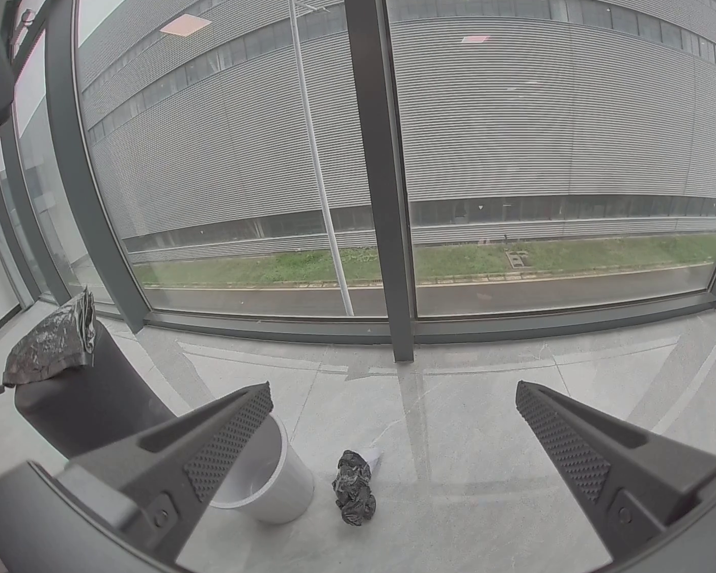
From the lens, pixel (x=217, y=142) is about 722 mm away.
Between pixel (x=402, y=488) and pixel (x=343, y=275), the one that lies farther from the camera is pixel (x=343, y=275).
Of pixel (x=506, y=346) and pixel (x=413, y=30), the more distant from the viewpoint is pixel (x=506, y=346).
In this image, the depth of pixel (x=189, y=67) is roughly 590 mm.
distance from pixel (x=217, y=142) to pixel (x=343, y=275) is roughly 609 mm
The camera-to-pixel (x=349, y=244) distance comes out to 834 mm.
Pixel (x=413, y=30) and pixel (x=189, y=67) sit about 699 mm from each other.
